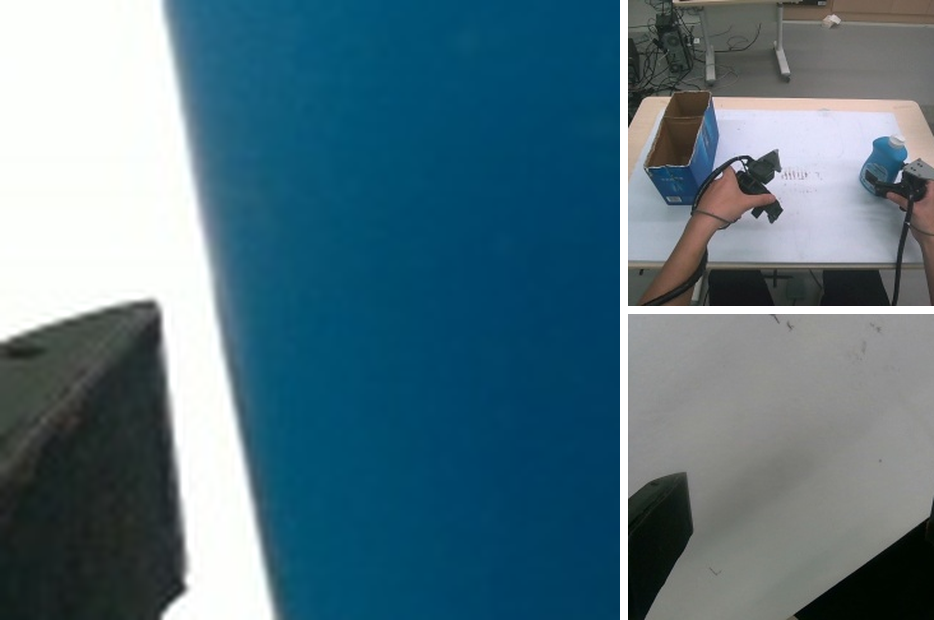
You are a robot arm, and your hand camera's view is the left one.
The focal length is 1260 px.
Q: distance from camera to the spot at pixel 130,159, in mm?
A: 319 mm
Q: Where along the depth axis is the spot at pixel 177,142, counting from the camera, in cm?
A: 32.5 cm
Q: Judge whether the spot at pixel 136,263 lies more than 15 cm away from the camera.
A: yes
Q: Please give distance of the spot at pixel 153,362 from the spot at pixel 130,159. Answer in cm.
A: 22.8 cm
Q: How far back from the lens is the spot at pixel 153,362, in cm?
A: 9.7 cm
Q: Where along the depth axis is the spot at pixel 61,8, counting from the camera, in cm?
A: 42.3 cm
